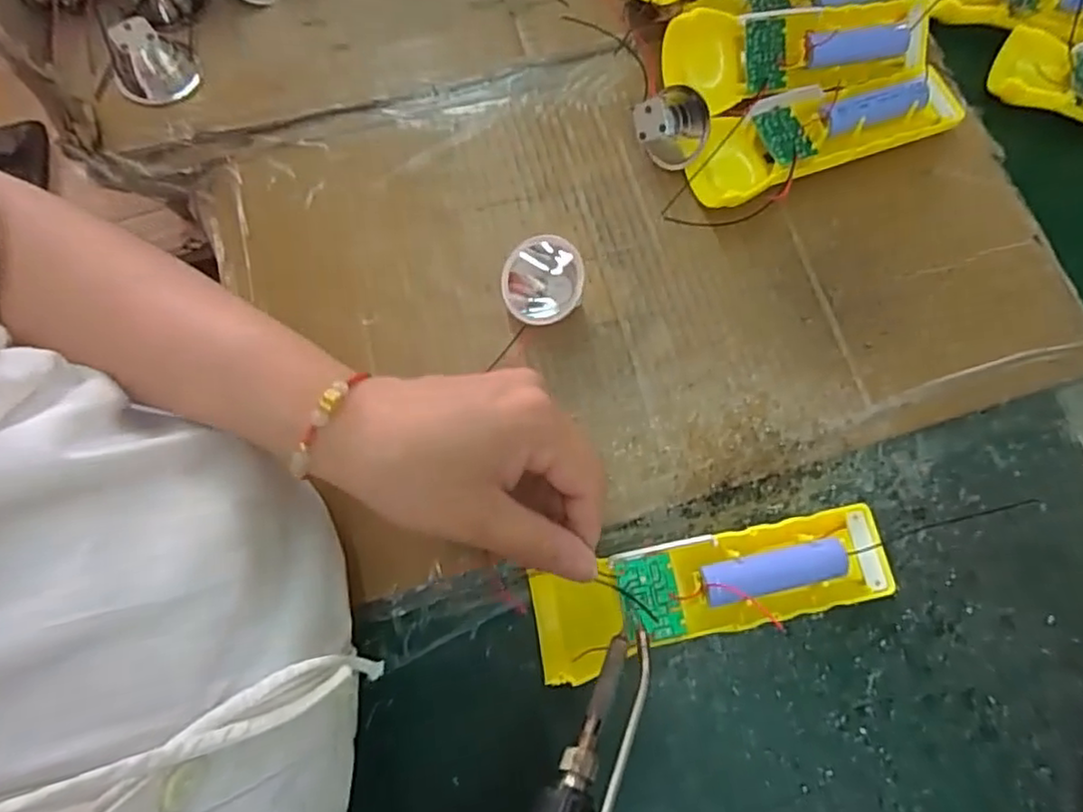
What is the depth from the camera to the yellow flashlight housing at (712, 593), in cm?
28.8
